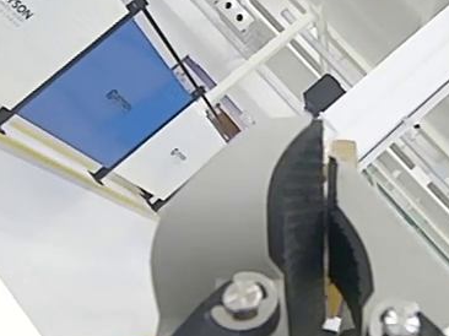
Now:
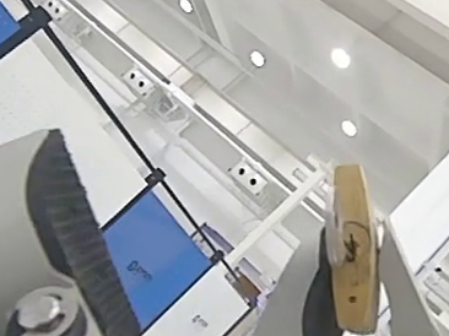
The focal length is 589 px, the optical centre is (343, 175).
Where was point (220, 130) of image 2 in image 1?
out of view
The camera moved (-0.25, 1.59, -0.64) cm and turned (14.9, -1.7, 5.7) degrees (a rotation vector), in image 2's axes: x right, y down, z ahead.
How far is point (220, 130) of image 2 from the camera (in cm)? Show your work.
Match in image 1: out of view, so can't triangulate
Depth ≈ 750.3 cm
